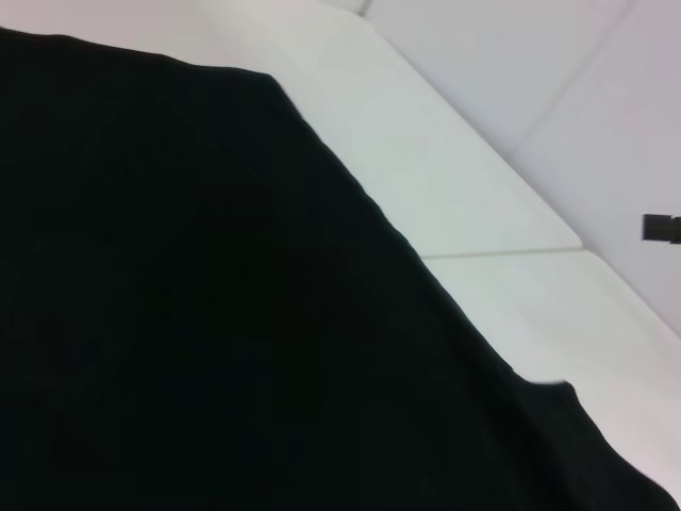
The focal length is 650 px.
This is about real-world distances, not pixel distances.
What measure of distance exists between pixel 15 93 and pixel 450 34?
0.763 meters

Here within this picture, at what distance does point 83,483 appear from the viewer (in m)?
0.296

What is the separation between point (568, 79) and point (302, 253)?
1.995ft

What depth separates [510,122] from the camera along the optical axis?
1.016 metres

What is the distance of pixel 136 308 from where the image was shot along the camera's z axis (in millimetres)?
393

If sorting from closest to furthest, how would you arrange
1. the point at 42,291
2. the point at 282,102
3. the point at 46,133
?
the point at 42,291 < the point at 46,133 < the point at 282,102

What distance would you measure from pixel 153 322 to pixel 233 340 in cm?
5.2

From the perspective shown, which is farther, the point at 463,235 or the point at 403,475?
the point at 463,235

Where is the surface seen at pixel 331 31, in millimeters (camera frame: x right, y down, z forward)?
(-3, -355, 1012)

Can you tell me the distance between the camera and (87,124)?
49.8cm

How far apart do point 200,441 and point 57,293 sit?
0.118 m

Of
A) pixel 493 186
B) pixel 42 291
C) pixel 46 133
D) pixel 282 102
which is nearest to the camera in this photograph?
pixel 42 291

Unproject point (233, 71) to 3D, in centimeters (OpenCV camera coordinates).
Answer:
(-10.6, -20.0, 69.2)

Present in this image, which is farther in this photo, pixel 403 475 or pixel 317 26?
pixel 317 26

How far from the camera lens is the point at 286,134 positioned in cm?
65.3

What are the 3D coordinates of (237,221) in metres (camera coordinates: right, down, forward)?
(-0.075, -0.030, 0.512)

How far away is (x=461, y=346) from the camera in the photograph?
54.5cm

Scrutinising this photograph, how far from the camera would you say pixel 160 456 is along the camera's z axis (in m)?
0.328

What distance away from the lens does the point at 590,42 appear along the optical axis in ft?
2.995

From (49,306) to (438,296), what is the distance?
1.099 feet

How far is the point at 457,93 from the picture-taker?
1.074 m

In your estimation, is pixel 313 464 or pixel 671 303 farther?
pixel 671 303

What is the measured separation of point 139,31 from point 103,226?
1.043 feet
